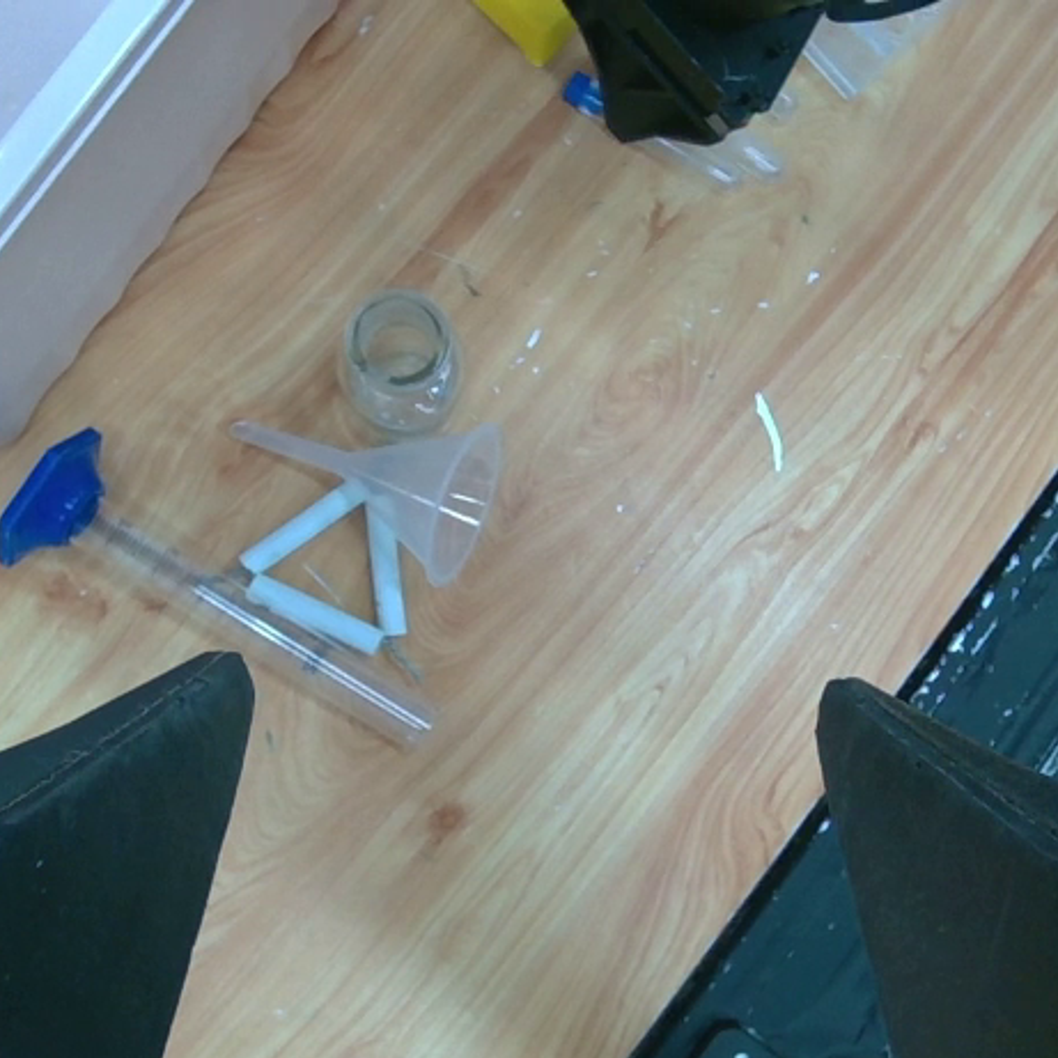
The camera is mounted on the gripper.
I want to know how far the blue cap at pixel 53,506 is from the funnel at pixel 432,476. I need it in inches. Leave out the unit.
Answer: 5.2
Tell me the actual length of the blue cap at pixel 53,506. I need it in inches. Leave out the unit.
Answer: 2.2
